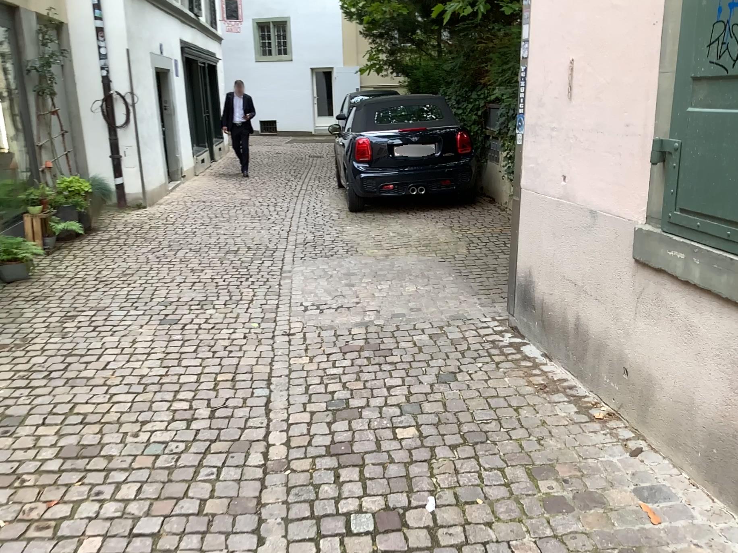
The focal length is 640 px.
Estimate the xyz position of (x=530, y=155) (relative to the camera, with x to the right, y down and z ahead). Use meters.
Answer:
(0.91, -0.68, 3.62)

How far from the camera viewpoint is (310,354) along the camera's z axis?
377 centimetres

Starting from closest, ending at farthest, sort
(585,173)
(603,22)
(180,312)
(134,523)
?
(134,523) < (603,22) < (585,173) < (180,312)

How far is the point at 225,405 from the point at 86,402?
70 centimetres

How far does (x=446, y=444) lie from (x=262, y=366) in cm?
129

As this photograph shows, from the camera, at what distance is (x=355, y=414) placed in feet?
10.0

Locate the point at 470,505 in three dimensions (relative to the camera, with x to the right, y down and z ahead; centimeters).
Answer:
(37, 84, 235)

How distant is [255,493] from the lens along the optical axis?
8.09 ft

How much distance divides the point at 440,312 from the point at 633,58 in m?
2.21

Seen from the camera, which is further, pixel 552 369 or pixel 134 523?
pixel 552 369

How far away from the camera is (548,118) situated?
3345 millimetres

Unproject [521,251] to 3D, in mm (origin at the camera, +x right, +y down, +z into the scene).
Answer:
(916, -149, 3871)

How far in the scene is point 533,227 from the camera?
3.65 metres

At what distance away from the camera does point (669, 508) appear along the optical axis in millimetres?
2299

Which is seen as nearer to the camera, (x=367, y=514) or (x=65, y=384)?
(x=367, y=514)

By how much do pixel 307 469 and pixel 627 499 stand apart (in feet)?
4.00

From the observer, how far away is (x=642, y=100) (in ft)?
8.49

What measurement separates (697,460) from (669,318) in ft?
1.74

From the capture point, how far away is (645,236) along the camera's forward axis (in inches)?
97.9

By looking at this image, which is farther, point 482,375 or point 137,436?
point 482,375

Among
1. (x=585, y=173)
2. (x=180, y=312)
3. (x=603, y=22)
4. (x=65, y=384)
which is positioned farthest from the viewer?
(x=180, y=312)

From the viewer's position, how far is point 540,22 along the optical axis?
3.38 metres

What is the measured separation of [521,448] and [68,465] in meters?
1.88
